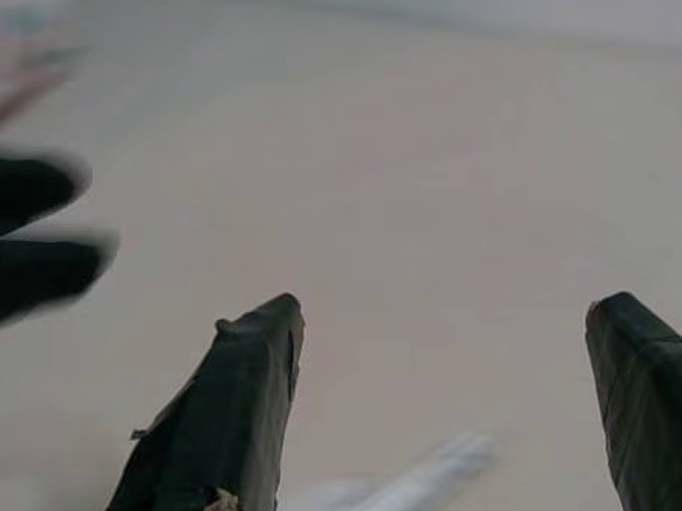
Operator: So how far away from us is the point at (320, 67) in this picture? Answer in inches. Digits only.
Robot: 33.6
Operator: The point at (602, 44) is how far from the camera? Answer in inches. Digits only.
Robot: 34.2
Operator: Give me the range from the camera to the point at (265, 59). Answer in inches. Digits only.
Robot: 34.4
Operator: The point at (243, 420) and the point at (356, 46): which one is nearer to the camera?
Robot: point at (243, 420)
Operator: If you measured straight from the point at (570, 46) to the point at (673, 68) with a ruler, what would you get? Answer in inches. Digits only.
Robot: 5.7
